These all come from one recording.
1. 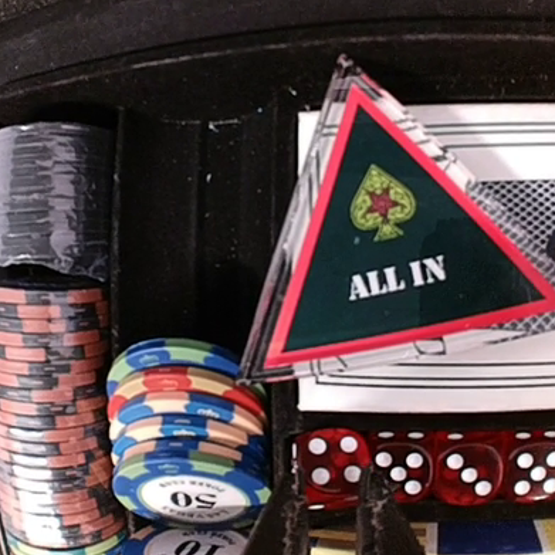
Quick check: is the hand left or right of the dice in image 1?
Left

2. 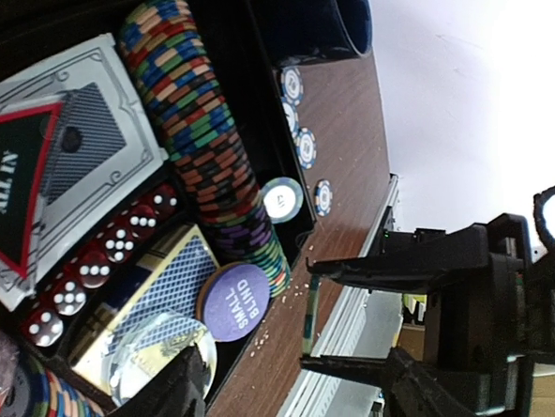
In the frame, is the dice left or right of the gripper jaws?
Left

